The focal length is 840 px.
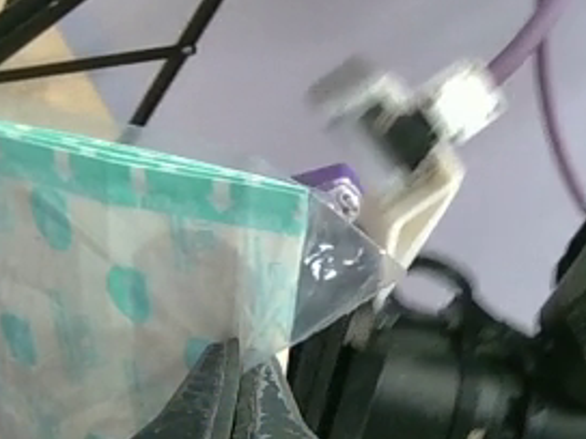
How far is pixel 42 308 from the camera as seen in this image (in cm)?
15.2

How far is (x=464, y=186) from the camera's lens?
728 millimetres

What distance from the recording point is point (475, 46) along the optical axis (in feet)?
2.265

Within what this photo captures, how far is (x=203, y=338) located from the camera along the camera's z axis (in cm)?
14.8

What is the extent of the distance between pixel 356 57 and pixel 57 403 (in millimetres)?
590

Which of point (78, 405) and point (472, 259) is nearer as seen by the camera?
point (78, 405)

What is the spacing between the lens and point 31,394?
0.160 metres

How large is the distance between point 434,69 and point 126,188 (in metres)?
0.595

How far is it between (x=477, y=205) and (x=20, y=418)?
61.0 centimetres

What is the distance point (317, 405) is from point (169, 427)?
0.520ft

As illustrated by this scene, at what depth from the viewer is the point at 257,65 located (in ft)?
2.426

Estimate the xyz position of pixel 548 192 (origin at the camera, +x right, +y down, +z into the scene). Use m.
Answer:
(0.216, -0.023, 0.713)

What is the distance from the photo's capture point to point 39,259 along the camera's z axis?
14.8 centimetres

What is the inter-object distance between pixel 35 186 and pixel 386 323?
14.7 cm

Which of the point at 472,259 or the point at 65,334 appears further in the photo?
the point at 472,259

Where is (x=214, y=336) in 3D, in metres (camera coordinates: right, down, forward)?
(-0.014, 0.021, 0.147)

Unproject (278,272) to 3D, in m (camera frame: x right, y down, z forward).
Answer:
(-0.002, 0.009, 0.139)

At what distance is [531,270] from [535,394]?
0.480m

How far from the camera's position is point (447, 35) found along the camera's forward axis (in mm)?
693

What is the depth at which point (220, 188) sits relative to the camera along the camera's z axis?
0.444 ft
